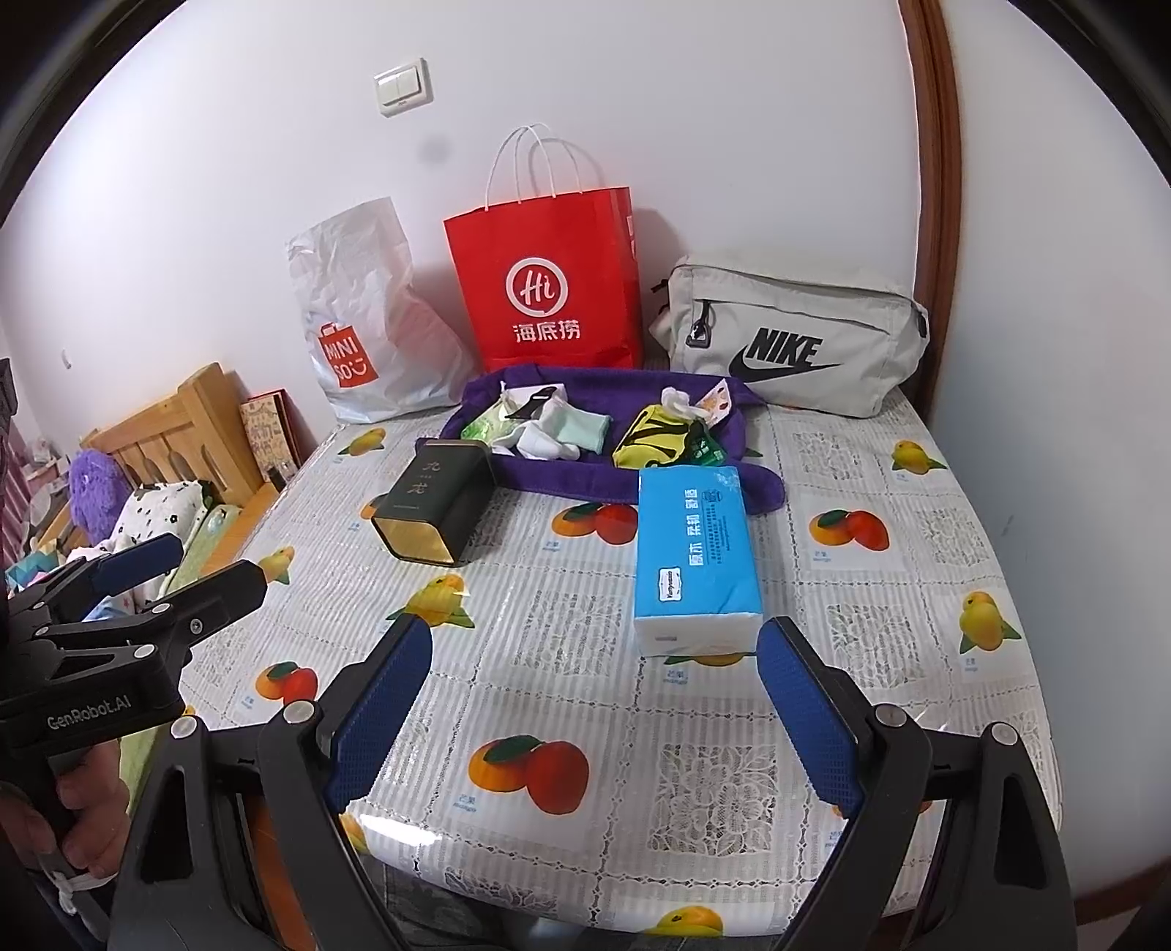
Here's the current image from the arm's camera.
3D dist the blue tissue pack @ (697, 592) to the purple cloth @ (620, 394) ... 0.362 m
the blue tissue pack @ (697, 592) width (real) ... 0.084 m
the purple cloth @ (620, 394) depth value ... 0.589 m
